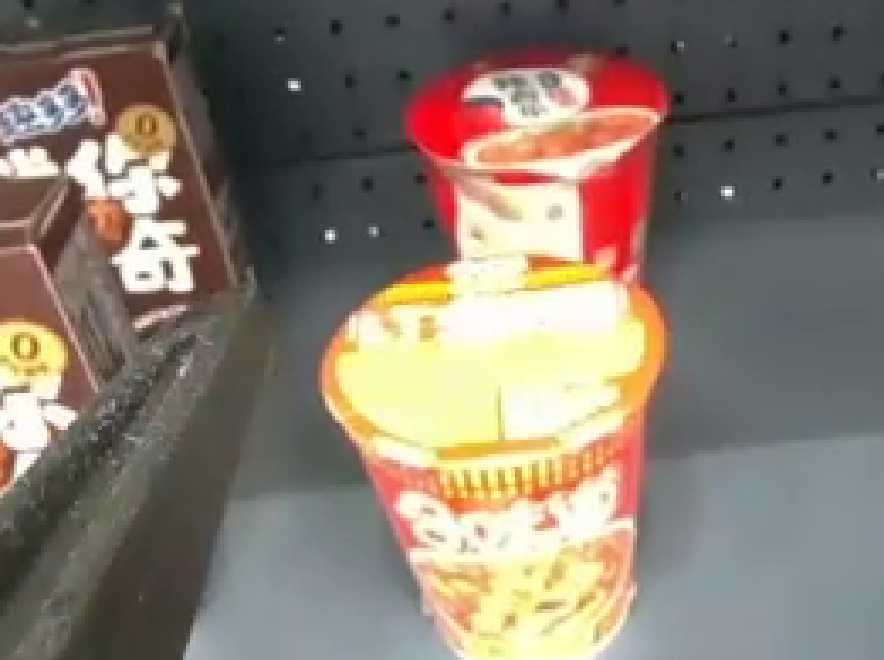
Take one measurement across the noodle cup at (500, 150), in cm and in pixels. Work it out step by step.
Actual size ≈ 8.7 cm
Opposite edges: (412, 137), (650, 172)
Size in pixels = √((650 − 412)² + (172 − 137)²) = 241 px
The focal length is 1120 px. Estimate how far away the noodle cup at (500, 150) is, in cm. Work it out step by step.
Depth = focal length × actual size / size in pixels = 1120 × 8.7 / 241 = 40.4 cm
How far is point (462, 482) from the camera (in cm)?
27.6
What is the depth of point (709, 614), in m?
0.358
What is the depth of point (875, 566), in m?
0.370
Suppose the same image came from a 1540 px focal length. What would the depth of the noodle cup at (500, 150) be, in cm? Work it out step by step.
Depth = focal length × actual size / size in pixels = 1540 × 8.7 / 241 = 55.6 cm
